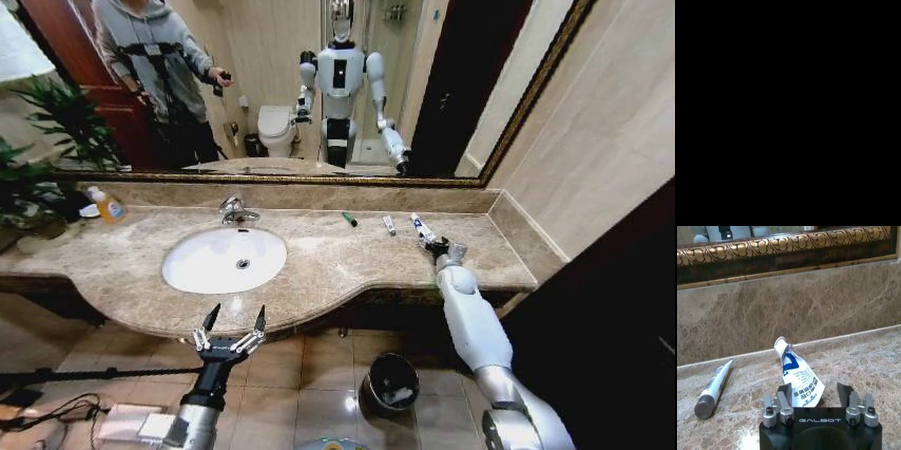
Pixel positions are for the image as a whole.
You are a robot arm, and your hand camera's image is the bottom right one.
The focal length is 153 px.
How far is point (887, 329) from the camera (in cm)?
38.1
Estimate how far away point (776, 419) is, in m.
0.124
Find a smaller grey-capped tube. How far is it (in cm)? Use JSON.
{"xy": [712, 389], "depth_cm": 22.4}
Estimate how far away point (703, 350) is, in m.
0.339
